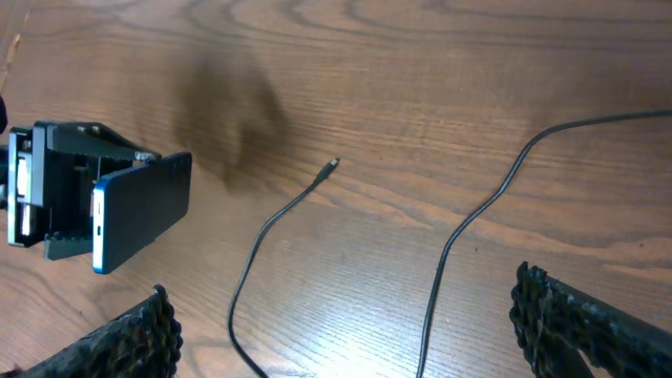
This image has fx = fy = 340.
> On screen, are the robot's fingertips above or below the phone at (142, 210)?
below
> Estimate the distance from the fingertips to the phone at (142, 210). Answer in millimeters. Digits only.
254
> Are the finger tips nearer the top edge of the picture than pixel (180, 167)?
no
